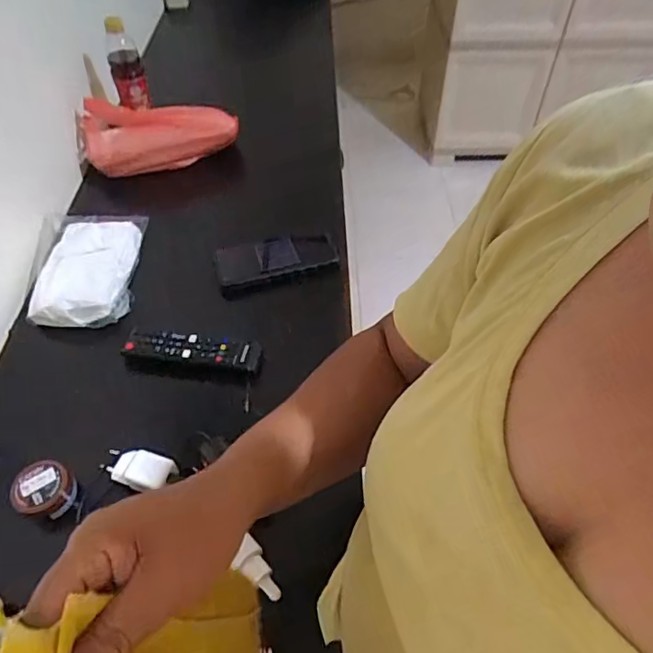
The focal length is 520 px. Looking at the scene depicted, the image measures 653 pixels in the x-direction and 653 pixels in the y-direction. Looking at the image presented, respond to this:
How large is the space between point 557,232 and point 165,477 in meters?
0.44

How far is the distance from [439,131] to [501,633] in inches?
96.86

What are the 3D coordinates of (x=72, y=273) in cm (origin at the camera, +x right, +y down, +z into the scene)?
(-33.5, -7.0, 69.0)

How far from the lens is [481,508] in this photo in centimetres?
21.2

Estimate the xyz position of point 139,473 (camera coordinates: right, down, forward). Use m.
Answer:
(-0.188, 0.148, 0.526)

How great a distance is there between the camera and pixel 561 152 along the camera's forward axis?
24.0 cm

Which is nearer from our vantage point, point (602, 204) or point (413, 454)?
point (602, 204)

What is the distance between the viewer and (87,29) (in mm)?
755

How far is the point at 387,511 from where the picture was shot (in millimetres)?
262

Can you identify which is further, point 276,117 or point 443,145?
point 443,145

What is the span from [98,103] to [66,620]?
32.90 inches

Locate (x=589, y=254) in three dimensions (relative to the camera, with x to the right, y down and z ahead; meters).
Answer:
(0.108, -0.030, 0.216)

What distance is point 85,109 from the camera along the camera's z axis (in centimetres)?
83.9

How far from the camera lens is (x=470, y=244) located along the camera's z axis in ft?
0.92

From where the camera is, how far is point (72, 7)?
2.197 feet

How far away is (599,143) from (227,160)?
92.2 centimetres

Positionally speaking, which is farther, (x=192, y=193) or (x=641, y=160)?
(x=192, y=193)

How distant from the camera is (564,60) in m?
2.21

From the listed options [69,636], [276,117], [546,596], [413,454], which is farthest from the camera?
[276,117]

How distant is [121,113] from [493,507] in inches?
36.14

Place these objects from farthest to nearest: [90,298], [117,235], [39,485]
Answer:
[117,235], [90,298], [39,485]

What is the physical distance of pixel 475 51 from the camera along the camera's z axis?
217.4 centimetres

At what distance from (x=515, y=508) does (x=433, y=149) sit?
2.46 metres
